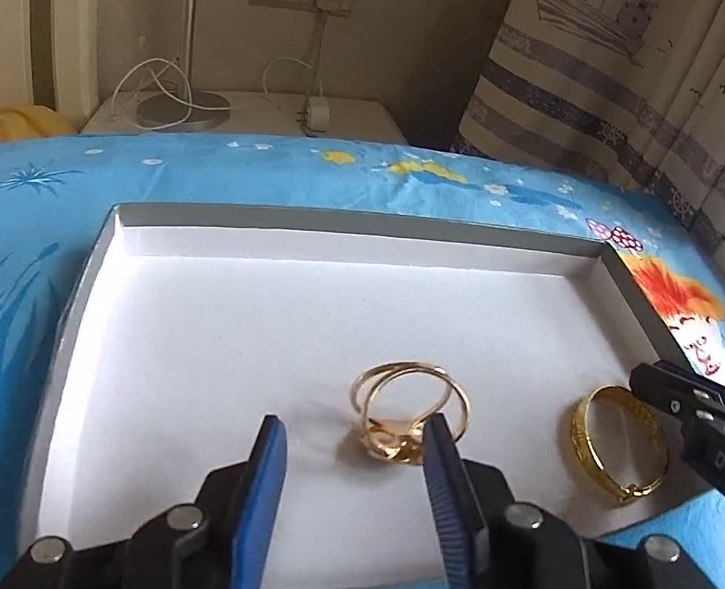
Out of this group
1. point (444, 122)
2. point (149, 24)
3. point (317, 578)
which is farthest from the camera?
point (444, 122)

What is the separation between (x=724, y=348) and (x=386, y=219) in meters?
0.284

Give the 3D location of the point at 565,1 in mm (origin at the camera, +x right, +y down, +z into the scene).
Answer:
(260, -379, 477)

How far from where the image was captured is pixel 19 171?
0.238 m

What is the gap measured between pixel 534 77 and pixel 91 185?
0.535 meters

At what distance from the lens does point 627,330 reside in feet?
0.833

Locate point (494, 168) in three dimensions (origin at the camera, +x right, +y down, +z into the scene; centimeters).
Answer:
(11.3, -10.9, 38.2)

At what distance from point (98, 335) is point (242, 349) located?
0.202ft

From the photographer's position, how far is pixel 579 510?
6.59 inches

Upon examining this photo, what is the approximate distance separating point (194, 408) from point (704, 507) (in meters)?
0.252

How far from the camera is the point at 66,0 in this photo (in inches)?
20.07

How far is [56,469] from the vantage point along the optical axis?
118 millimetres

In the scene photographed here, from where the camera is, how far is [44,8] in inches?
20.89

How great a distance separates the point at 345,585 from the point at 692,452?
0.421 ft

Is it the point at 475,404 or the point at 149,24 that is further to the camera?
the point at 149,24

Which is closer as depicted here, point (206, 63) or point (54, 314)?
point (54, 314)

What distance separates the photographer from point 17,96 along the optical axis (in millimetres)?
606

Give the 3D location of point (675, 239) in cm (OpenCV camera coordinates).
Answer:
(31.3, -5.8, 39.4)

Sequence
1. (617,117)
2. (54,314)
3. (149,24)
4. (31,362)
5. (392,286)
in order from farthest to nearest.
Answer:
(149,24), (617,117), (392,286), (54,314), (31,362)

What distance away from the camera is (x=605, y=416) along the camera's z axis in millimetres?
205

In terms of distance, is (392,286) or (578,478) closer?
(578,478)

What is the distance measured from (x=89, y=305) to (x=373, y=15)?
0.752 m

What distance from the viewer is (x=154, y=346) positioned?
0.595 ft
